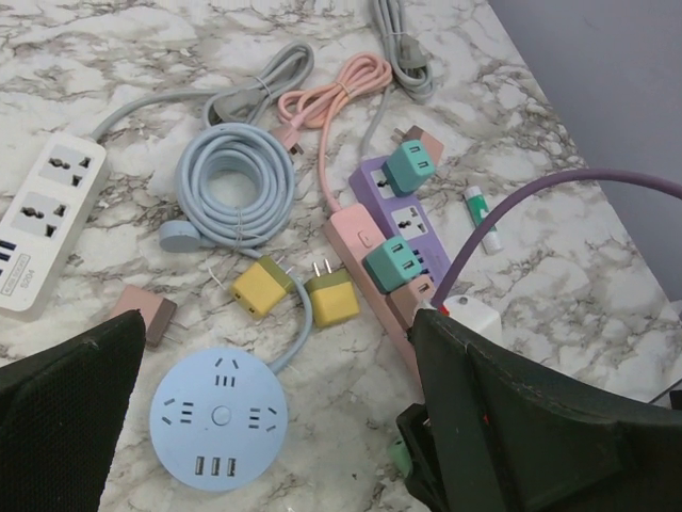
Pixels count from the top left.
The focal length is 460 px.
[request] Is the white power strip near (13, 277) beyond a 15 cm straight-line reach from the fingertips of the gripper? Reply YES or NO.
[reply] YES
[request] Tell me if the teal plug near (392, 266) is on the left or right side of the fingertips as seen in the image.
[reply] right
